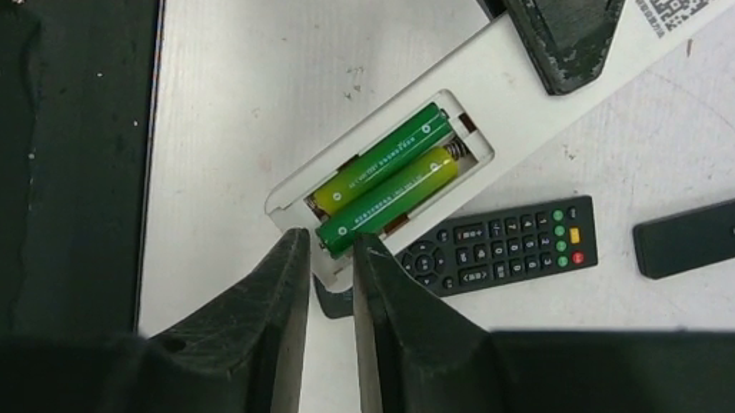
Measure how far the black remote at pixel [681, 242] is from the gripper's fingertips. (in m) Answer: roughly 0.324 meters
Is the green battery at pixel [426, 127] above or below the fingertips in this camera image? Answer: above
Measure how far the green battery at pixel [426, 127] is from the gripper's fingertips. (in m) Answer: roughly 0.041 meters
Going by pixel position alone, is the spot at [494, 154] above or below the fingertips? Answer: above
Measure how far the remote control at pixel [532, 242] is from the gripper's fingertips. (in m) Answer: roughly 0.237 meters
